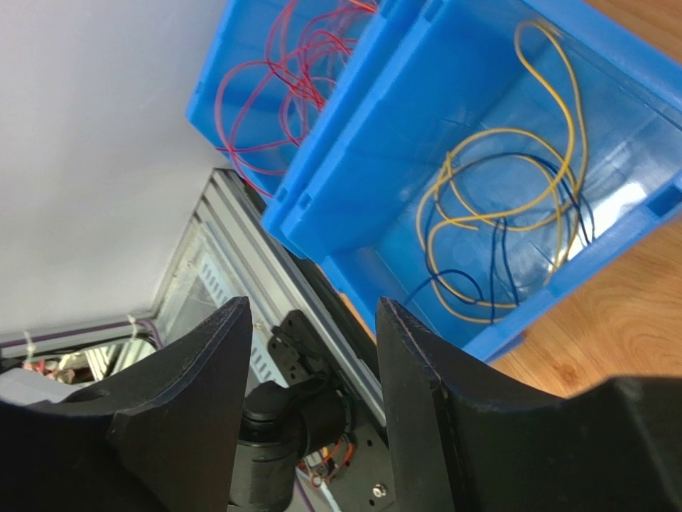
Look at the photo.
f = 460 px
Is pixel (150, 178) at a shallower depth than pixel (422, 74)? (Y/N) N.
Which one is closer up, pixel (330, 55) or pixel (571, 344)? Pixel (571, 344).
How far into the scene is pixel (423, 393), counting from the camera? 0.08 m.
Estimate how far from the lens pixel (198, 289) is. 0.61 m.
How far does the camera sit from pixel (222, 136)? 0.41 m.
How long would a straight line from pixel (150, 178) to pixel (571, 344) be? 0.45 m.
